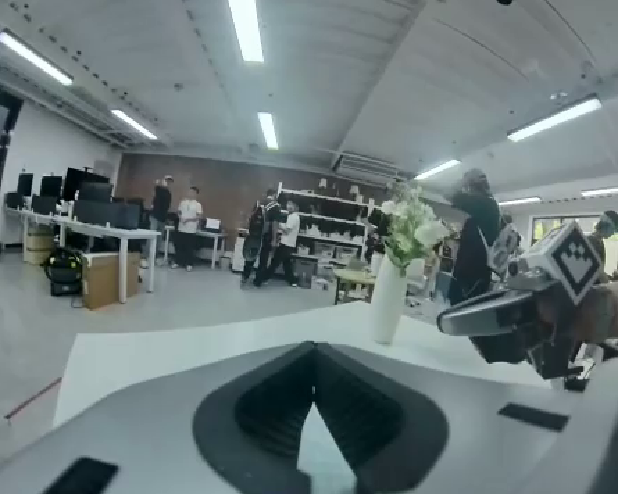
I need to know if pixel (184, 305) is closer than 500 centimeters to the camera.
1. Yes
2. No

1

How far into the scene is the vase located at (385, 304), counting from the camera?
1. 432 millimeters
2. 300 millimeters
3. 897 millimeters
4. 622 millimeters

1

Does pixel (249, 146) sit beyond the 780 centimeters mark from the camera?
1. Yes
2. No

2

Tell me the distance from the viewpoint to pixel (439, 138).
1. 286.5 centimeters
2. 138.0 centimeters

1

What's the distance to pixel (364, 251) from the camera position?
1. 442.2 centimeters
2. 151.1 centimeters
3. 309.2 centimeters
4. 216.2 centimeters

1

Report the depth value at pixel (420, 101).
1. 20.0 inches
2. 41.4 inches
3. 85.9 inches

3

